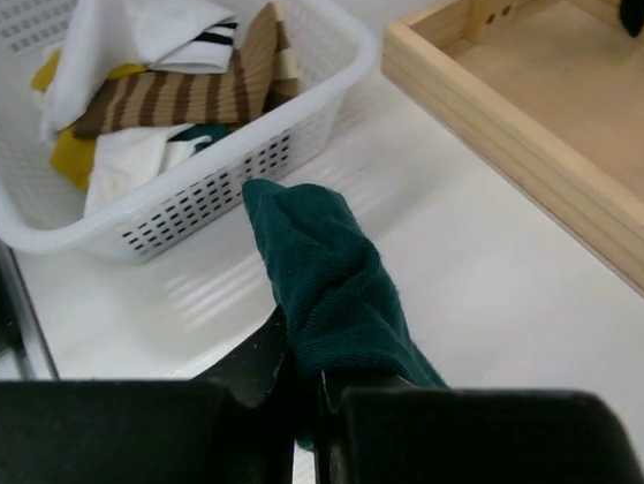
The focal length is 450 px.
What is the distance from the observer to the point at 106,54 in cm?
38.0

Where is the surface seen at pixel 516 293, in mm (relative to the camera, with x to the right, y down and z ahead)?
(136, 36, 317)

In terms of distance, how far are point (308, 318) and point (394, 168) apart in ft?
0.97

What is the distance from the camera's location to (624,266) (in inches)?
12.24

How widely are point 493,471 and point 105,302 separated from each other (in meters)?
0.34

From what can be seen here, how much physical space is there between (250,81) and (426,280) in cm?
20.6

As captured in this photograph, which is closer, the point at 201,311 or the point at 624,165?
the point at 201,311

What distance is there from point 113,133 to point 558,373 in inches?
14.49

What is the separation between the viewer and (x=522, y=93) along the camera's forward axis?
409mm

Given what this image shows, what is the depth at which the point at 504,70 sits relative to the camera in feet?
1.39

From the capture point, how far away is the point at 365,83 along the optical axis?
1.416 feet

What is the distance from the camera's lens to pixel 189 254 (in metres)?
0.35

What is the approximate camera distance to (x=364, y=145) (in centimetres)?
39.2

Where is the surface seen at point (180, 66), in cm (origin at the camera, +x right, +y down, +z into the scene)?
(-12.2, -15.2, 38.4)

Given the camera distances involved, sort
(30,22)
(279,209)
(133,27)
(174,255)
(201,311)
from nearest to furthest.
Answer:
(279,209) < (201,311) < (174,255) < (133,27) < (30,22)

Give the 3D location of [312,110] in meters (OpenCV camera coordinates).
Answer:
(-0.006, -0.081, 0.277)

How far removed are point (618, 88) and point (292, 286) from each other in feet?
1.42

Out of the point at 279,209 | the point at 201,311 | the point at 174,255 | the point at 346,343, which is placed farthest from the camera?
the point at 174,255

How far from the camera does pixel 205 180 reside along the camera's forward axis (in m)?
0.29

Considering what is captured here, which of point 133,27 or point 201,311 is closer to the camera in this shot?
point 201,311

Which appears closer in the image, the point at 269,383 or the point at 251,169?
the point at 269,383

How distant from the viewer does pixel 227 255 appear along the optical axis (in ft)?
1.13

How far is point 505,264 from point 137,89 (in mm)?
328
